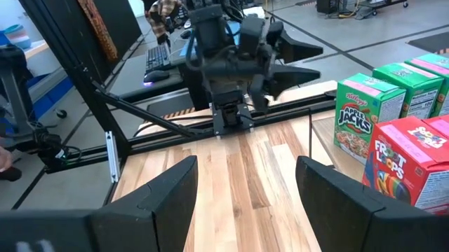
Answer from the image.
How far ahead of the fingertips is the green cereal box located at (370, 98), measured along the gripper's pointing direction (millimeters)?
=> 193 mm
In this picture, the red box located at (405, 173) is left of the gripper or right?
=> Right
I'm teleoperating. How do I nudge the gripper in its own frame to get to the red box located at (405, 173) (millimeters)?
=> Right: 159 mm; down: 61 mm; forward: 90 mm
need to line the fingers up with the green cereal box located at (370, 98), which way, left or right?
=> Right
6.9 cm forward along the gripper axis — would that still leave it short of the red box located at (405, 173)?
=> Yes
